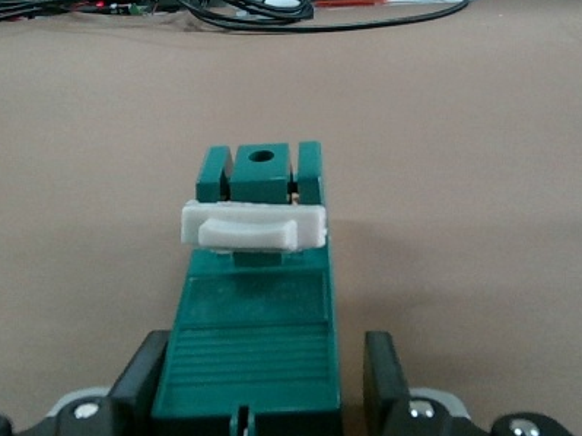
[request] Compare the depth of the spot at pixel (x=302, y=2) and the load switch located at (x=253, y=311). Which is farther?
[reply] the spot at pixel (x=302, y=2)
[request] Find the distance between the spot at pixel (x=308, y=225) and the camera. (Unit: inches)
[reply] 5.9 inches
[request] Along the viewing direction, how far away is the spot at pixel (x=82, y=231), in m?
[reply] 0.251 metres
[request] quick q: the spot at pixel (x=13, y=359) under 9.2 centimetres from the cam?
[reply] no
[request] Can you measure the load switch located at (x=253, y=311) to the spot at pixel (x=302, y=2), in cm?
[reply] 46.6 centimetres
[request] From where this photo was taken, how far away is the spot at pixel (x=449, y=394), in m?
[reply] 0.160 metres
